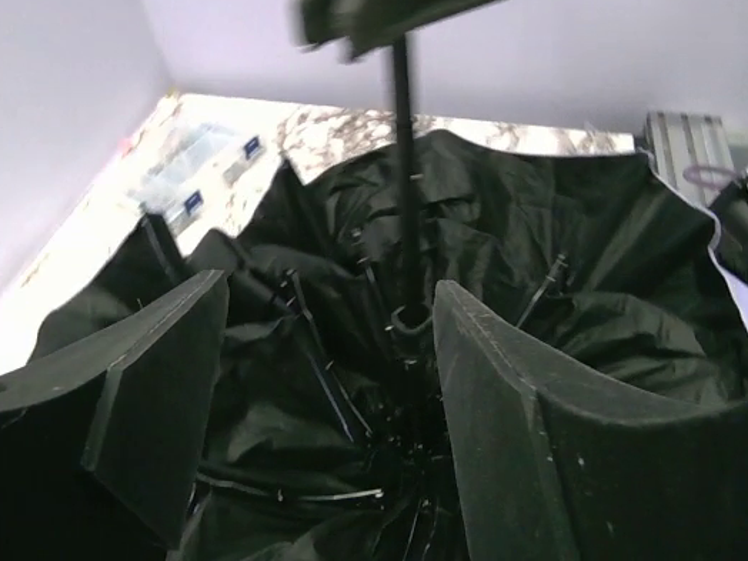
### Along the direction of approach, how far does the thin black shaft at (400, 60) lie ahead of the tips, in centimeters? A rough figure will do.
6 centimeters from the fingertips.

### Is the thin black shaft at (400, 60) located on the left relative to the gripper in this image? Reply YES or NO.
NO

